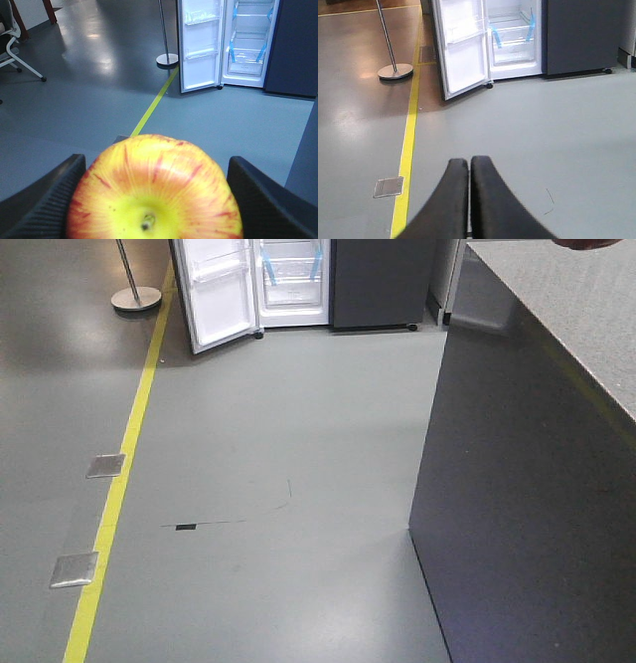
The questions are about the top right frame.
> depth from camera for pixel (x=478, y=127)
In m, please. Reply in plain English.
The depth is 1.87m.
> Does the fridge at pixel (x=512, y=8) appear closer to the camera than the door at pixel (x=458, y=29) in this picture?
No
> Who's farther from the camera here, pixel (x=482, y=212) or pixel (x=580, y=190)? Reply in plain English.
pixel (x=580, y=190)
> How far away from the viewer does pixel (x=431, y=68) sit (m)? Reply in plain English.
Maybe 2.67m.
